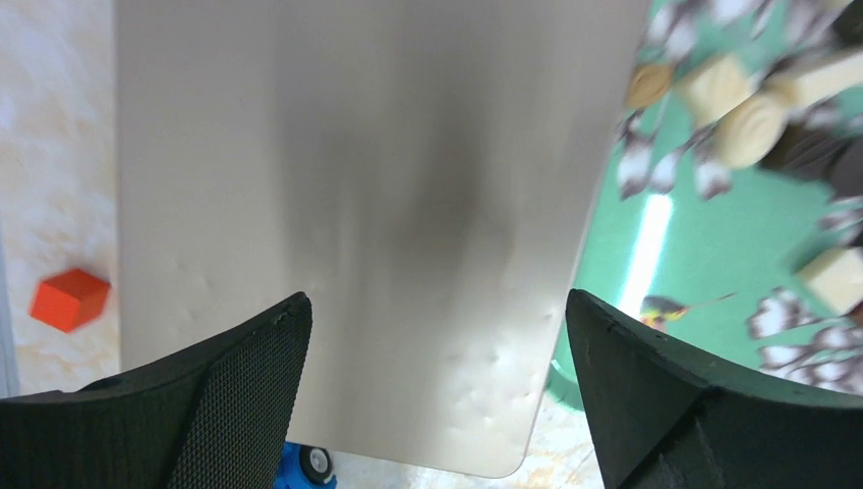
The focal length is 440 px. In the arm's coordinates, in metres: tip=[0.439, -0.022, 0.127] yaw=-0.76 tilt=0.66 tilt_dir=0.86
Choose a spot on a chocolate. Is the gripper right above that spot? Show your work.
Chocolate: at (807, 150)
Where the gripper would land: (442, 275)
Gap right in the picture ≈ 0.176 m
Gap up in the picture ≈ 0.051 m
Picture right, in the arm's axes = (cos(yaw), sin(yaw)) = (cos(-0.76), sin(-0.76)) = (0.725, -0.689)
Picture up, in the arm's axes = (-sin(yaw), cos(yaw)) = (0.689, 0.725)
Move = gap right × picture right + gap up × picture up = 0.176 × (0.725, -0.689) + 0.051 × (0.689, 0.725) = (0.163, -0.084) m
Goal = tip + move = (0.439, -0.022) + (0.163, -0.084) = (0.602, -0.106) m
Length of the move = √(0.163² + (-0.084)²) = 0.183 m
Lined up (within 0.02 m)? 0.183 ≥ 0.02, so no
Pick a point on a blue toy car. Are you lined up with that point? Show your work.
Blue toy car: at (300, 460)
Where the gripper would land: (442, 275)
Gap right in the picture ≈ -0.091 m
Gap up in the picture ≈ -0.140 m
Picture right, in the arm's axes = (cos(yaw), sin(yaw)) = (cos(-0.76), sin(-0.76)) = (0.725, -0.689)
Picture up, in the arm's axes = (-sin(yaw), cos(yaw)) = (0.689, 0.725)
Move = gap right × picture right + gap up × picture up = -0.091 × (0.725, -0.689) + (-0.140) × (0.689, 0.725) = (-0.162, -0.039) m
Goal = tip + move = (0.439, -0.022) + (-0.162, -0.039) = (0.277, -0.061) m
Length of the move = √((-0.162)² + (-0.039)²) = 0.167 m
Lined up (within 0.02 m)? 0.167 ≥ 0.02, so no
